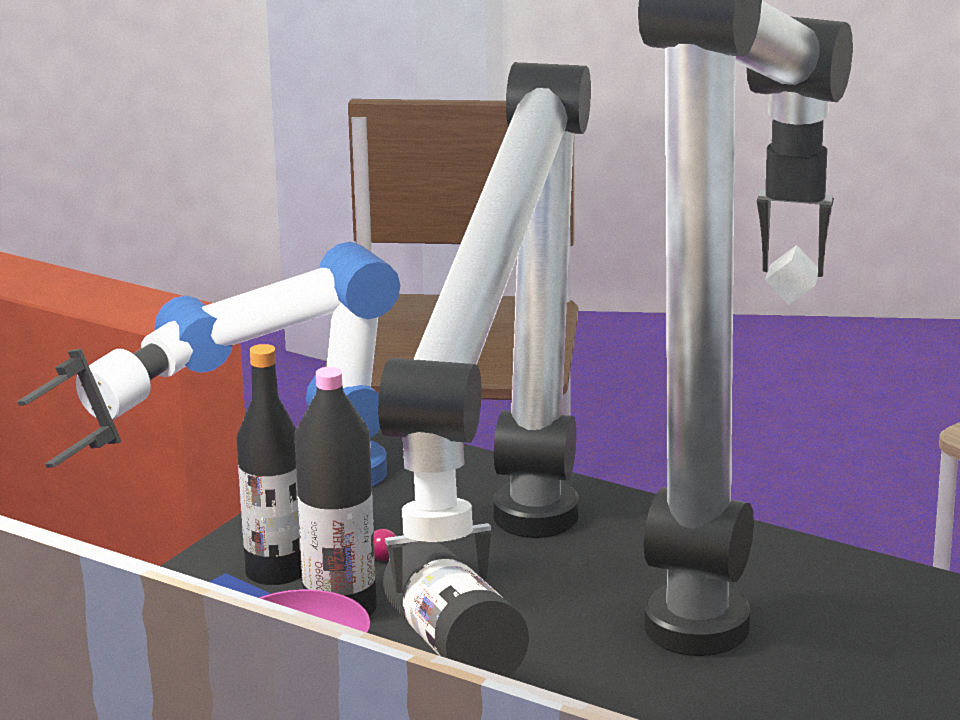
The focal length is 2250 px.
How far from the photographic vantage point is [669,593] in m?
2.624

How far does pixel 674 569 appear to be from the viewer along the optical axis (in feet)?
8.529

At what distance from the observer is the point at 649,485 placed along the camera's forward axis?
4.587 metres

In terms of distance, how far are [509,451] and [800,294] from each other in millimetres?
414

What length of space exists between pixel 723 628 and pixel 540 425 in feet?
1.282

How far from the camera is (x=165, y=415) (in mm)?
3768

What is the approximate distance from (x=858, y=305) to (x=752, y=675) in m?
2.900

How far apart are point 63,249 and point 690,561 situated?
127.09 inches

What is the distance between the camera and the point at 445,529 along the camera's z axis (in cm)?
235.5

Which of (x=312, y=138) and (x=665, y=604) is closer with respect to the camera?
(x=665, y=604)

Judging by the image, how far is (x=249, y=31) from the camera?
5.230 m

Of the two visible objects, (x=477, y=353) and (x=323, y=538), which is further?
(x=323, y=538)

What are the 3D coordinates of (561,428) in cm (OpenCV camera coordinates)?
(10.3, 8.6, 283.6)

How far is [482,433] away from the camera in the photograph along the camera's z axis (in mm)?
4823

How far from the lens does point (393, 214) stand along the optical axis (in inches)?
167.60

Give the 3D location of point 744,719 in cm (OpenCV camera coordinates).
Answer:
(29.2, 39.7, 248.2)

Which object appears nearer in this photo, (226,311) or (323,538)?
(323,538)
